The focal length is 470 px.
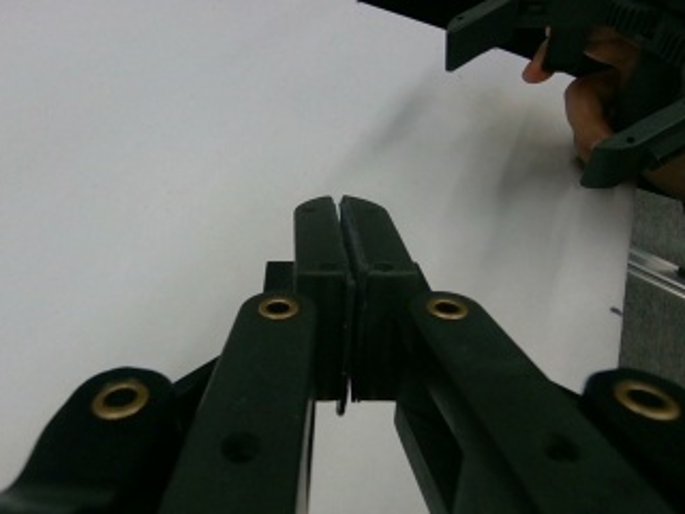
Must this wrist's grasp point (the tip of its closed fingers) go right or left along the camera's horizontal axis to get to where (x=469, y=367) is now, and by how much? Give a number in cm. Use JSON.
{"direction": "right", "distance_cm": 2.2}

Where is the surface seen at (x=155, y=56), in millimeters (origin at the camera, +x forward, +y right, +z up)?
(325, -136, 145)

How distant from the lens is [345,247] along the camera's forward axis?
0.333 ft

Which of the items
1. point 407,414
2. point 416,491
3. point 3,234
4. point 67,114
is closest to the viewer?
point 407,414

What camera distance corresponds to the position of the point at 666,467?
0.05m

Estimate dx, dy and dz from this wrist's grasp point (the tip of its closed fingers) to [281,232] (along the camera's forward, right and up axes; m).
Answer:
(0.143, -0.029, 0.009)

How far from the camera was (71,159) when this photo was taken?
0.26 metres

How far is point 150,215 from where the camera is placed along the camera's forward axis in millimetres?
241

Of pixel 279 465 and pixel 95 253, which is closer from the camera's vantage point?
pixel 279 465

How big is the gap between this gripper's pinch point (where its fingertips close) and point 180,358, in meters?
0.12

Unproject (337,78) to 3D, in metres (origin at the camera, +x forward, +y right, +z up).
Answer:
(0.342, -0.005, 0.132)

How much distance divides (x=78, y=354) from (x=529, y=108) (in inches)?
13.30

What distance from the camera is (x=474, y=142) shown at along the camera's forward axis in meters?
0.32

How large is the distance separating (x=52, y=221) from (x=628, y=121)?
0.31m

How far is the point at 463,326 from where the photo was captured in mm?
74

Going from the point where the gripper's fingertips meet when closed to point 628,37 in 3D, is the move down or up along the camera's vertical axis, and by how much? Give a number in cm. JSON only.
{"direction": "up", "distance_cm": 10.0}

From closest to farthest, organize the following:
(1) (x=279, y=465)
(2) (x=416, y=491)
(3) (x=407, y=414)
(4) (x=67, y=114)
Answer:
(1) (x=279, y=465), (3) (x=407, y=414), (2) (x=416, y=491), (4) (x=67, y=114)

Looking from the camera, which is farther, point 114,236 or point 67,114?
point 67,114

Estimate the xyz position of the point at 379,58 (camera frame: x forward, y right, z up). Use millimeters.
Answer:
(366, 28, 155)

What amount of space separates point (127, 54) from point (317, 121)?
0.15m

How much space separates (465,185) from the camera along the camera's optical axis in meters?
0.29

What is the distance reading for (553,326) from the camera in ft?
0.80

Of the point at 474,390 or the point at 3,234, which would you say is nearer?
the point at 474,390

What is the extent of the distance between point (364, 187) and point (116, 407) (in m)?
0.23

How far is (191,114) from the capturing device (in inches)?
11.58

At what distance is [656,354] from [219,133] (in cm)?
121.0

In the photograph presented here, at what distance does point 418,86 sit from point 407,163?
0.09 meters
